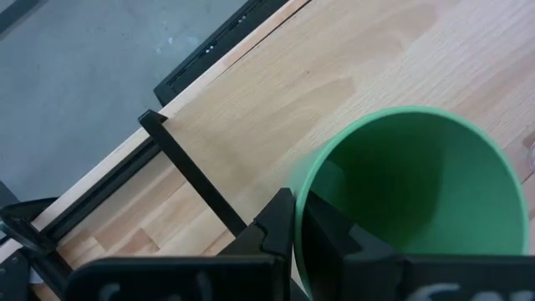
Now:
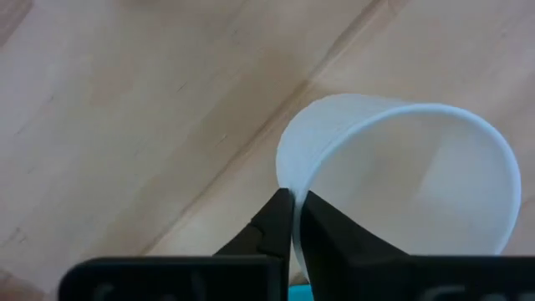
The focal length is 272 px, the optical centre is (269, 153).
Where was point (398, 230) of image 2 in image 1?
out of view
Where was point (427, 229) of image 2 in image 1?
out of view
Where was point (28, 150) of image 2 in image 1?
out of view
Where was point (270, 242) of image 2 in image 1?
on the gripper
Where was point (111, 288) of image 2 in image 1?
on the gripper
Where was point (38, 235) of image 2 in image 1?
out of view
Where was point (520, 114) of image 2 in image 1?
out of view
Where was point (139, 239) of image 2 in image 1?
out of view
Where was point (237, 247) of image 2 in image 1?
on the gripper
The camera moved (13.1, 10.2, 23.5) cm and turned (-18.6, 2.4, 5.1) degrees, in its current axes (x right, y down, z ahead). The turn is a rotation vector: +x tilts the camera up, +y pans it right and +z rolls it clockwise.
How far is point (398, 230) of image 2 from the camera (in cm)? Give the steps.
Same point in image 1: out of view, so can't triangulate
Depth ≈ 15.0 cm
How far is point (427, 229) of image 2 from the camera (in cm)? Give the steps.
Same point in image 1: out of view, so can't triangulate
Depth ≈ 13.9 cm
